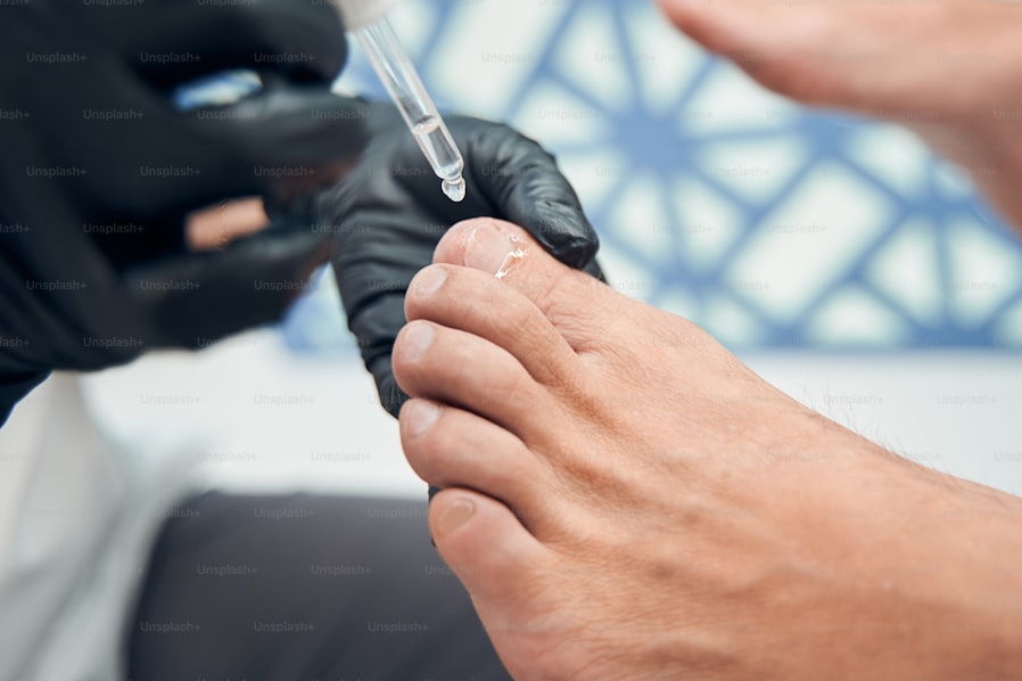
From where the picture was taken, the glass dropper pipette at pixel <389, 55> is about 33.7 centimetres away.
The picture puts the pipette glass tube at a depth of 35.1 centimetres.
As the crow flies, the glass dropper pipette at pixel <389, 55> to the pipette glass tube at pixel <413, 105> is 2.0 centimetres.
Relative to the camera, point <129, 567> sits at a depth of 40.1 centimetres.
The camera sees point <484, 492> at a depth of 35.9 centimetres.
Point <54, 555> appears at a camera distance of 37.9 centimetres.
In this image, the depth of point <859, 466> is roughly 36.3 centimetres.
